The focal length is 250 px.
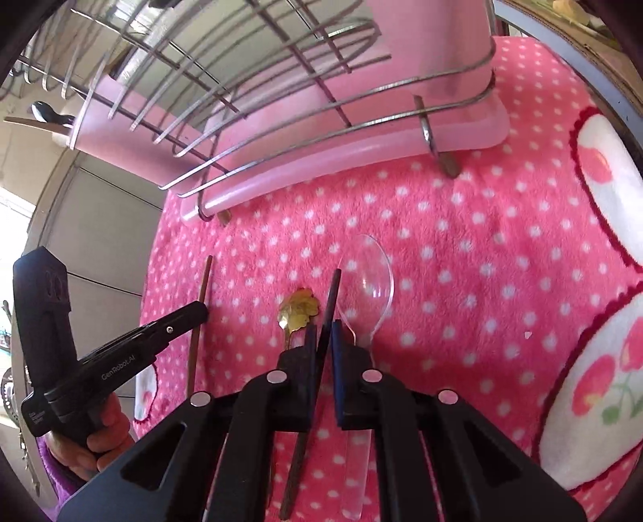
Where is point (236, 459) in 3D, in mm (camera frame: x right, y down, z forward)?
(-21, 47, 43)

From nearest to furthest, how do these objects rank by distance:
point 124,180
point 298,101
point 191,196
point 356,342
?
1. point 356,342
2. point 298,101
3. point 191,196
4. point 124,180

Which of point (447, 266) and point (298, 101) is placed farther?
point (298, 101)

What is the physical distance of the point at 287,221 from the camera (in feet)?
0.58

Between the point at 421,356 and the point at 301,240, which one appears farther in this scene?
the point at 301,240

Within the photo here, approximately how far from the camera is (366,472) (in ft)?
0.32

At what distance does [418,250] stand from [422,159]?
61 mm

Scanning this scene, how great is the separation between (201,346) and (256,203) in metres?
0.13

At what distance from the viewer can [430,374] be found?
100mm

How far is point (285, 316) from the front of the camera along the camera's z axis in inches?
5.95

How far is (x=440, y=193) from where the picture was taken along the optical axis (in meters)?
0.12

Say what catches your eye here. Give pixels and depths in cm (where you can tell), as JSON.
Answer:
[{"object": "clear spoon", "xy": [372, 277]}, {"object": "dark chopstick", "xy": [332, 293], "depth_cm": 13.3}]

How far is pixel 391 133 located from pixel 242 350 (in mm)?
165

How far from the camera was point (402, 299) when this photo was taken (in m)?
0.12

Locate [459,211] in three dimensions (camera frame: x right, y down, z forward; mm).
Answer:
(73, -28, 116)

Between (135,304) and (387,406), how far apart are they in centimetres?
90.8

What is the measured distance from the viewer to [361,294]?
0.13 m

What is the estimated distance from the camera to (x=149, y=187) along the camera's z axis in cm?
77.2
